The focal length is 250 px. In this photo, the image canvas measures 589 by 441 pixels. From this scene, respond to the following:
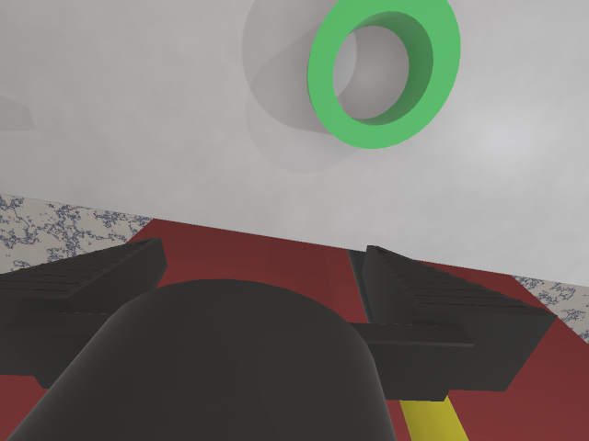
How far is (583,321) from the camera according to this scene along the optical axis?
58.44 inches

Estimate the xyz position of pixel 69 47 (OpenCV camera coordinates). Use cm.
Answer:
(-20.6, -15.9, 23.1)

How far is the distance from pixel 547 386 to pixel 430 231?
594 mm

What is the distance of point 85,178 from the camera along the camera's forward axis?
0.29 m

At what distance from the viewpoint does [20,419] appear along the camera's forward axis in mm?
366

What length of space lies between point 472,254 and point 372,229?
0.14 metres

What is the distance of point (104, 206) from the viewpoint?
30.7 cm

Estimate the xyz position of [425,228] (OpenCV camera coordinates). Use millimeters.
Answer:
(163, 10, 313)

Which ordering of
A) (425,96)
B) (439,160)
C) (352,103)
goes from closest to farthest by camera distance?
(425,96) → (352,103) → (439,160)

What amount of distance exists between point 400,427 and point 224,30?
62.8 cm

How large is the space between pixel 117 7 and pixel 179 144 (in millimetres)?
119

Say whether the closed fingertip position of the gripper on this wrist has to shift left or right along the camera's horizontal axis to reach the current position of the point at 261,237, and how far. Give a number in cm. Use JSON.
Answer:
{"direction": "left", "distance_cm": 10.3}

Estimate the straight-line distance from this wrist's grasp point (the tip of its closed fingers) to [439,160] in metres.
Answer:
0.25

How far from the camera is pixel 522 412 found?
19.85 inches

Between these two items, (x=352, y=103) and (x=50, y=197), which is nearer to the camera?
(x=352, y=103)

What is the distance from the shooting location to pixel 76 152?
27.7cm

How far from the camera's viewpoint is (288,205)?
30.2 cm

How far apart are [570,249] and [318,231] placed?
0.32 metres

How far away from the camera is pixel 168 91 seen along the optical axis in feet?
0.81

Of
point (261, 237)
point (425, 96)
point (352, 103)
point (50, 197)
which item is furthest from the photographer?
point (261, 237)

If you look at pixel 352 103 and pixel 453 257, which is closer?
pixel 352 103

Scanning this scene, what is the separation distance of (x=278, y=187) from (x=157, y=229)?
0.69m

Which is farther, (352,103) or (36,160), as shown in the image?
(36,160)

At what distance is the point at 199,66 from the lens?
0.775 ft

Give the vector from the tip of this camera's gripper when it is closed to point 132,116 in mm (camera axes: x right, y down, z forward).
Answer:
(-152, -122, 148)

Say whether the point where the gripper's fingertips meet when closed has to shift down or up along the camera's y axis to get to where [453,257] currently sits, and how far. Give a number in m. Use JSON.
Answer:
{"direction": "down", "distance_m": 0.034}

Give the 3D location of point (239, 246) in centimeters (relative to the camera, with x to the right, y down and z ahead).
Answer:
(-17.9, 8.6, 82.6)
